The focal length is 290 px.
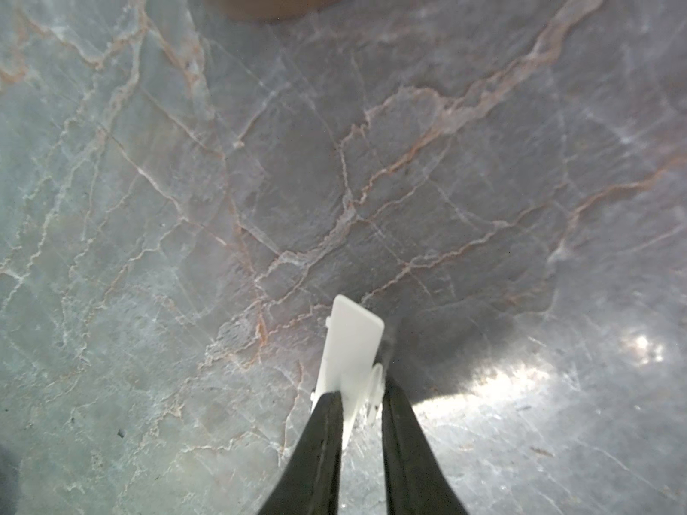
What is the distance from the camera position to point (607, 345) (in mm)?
74

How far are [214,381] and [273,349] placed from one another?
0.036 metres

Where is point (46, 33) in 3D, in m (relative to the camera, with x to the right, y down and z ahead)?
(-0.097, -0.069, 0.100)

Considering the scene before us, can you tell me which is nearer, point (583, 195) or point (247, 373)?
point (583, 195)

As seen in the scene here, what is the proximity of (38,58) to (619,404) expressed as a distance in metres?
0.210

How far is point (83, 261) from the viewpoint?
0.424 feet

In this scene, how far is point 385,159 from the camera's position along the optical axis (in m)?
0.077

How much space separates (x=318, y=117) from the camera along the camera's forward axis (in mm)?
80

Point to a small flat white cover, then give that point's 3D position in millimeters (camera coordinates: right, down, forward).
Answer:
(351, 343), at (3, 26, 96)

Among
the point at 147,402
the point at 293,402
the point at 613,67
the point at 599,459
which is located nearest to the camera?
the point at 613,67

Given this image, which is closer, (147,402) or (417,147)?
(417,147)

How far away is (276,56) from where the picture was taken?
78 millimetres

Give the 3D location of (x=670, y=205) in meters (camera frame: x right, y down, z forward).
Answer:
(0.075, -0.011, 0.060)

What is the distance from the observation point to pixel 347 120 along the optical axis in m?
0.077

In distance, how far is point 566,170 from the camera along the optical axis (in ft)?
0.213

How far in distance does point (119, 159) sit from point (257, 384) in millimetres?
92

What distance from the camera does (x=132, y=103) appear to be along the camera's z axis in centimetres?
9.7

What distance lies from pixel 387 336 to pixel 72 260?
0.450 ft
